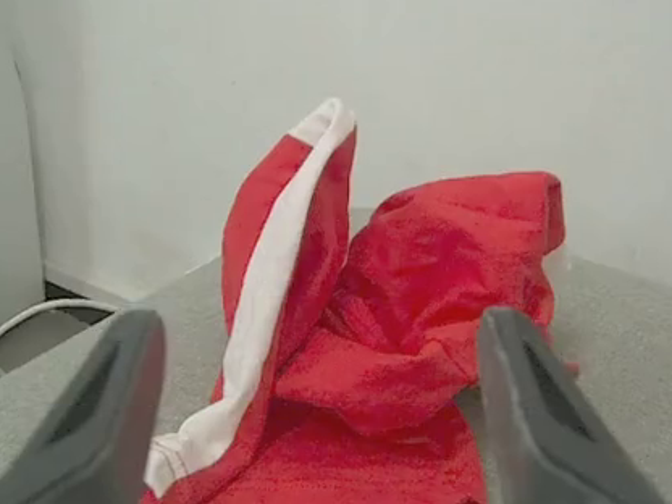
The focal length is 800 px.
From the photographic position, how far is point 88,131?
1013mm

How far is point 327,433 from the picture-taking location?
13.39 inches

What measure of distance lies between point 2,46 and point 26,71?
0.10m

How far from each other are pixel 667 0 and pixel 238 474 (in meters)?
0.49

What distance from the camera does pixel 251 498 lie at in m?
0.31

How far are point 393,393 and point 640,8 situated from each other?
44.6cm

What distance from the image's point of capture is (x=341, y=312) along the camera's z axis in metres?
0.36

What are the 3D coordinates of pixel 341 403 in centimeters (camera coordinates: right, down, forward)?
(0.2, 5.9, 31.3)

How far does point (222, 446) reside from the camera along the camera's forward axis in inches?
12.71

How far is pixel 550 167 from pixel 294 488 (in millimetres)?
465

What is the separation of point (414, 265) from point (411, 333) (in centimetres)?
3.0

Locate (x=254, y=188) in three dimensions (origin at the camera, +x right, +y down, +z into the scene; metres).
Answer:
(-0.038, -0.029, 0.368)

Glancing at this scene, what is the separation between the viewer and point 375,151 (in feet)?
2.59

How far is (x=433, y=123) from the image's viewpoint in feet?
2.46

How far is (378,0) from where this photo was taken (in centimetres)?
73.0

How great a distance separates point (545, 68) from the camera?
673mm

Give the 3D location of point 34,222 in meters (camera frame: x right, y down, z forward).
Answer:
(-0.411, -0.039, 1.087)

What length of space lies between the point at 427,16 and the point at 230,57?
238mm
